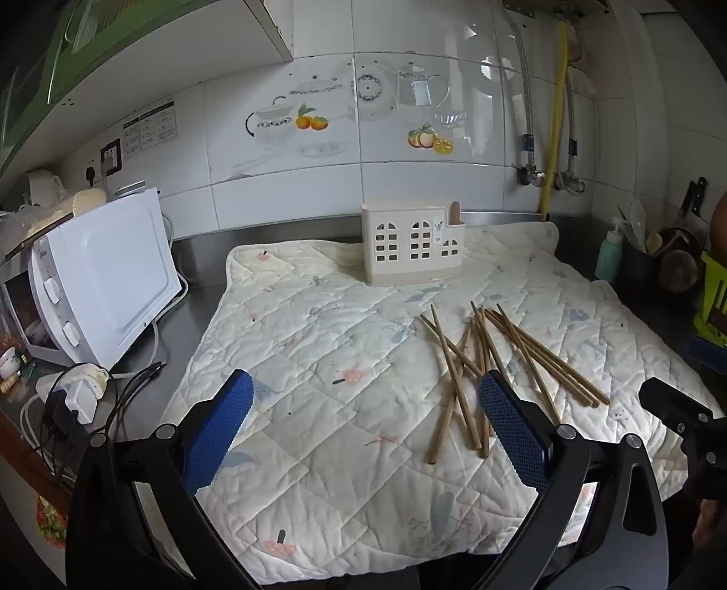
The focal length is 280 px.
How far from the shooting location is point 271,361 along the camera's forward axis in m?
0.340

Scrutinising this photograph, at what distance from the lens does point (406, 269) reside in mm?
510

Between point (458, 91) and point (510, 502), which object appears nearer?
point (510, 502)

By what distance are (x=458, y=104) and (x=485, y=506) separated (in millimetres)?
664

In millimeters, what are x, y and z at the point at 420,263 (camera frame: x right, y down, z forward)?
(100, -57, 508)

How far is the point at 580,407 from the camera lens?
0.227 meters

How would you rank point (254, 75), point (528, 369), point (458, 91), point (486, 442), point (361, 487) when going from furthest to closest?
point (458, 91)
point (254, 75)
point (528, 369)
point (486, 442)
point (361, 487)

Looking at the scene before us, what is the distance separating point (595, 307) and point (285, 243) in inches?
24.67

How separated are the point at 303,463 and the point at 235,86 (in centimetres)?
65.6

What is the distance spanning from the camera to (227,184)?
51.9 centimetres

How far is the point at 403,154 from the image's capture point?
1.726 ft

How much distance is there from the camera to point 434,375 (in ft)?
1.015

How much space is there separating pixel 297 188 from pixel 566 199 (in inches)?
26.79

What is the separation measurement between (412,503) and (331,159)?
57.0 centimetres

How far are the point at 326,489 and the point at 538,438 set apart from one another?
196 millimetres

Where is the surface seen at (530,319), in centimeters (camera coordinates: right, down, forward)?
(25.8, 4.0, 38.9)

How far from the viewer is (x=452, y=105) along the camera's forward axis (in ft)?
1.563

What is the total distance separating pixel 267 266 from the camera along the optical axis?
565 millimetres

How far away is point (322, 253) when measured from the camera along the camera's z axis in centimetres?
57.2

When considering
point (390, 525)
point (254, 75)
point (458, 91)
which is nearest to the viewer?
point (390, 525)

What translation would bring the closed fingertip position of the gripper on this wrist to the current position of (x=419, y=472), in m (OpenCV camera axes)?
(0.046, 0.119, 0.072)

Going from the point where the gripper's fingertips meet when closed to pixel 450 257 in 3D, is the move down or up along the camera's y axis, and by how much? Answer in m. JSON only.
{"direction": "up", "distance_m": 0.104}

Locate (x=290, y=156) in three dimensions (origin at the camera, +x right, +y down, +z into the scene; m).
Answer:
(-0.156, -0.281, 0.508)

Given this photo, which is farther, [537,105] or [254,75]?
[537,105]

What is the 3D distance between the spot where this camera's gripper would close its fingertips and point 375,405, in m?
0.166

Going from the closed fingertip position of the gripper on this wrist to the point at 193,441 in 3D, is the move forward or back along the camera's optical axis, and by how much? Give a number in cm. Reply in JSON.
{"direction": "back", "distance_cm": 7.0}

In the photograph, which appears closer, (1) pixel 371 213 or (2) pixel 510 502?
(2) pixel 510 502
